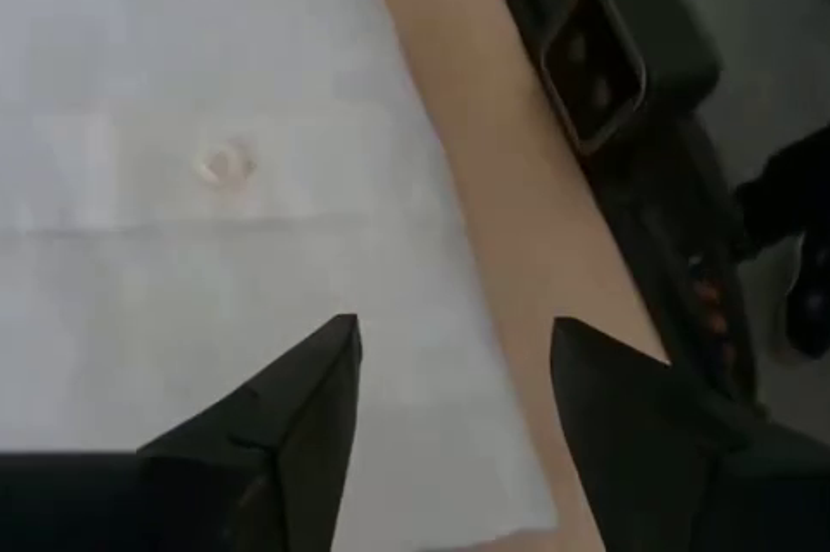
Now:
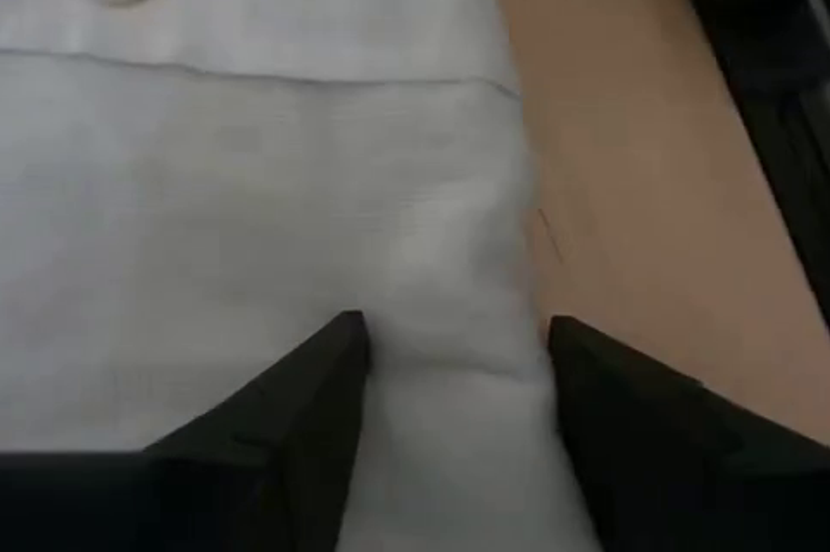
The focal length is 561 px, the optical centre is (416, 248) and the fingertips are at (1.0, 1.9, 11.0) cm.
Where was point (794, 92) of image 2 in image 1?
[638, 207]
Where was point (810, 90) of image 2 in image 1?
[643, 210]
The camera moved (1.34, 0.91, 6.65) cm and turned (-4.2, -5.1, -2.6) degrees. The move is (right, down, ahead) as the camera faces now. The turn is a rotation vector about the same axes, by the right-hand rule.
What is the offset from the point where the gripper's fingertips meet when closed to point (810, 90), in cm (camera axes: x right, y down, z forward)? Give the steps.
Match in image 1: (643, 210)
Lens distortion: small
Corrected for the turn = (643, 210) rotated by (4.2, 5.1, 2.6) degrees = (708, 178)
Shift in x = 708 − 810 = -102 px
Pixels from centre = 708 − 416 = 292 px
Depth = (focal length × move right − pixels from centre × move ahead) / shift = (561 × 1.34 − 292 × 6.65) / (-102) = (751.74 − 1941.8) / (-102) = -1190.06 / (-102) = 11.7 cm
Right of the camera = (x − centre x) × depth / focal length = (810 − 416) × 11.7 / 561 = 8.2 cm
Down from the camera = (y − centre y) × depth / focal length = (90 − 248) × 11.7 / 561 = -3.3 cm
Offset = (right, down, depth) − fingertips = (8.2, -3.3, 11.7) − (1.0, 1.9, 11.0) = (7.2, -5.2, 0.7) cm
Between the fingers? no
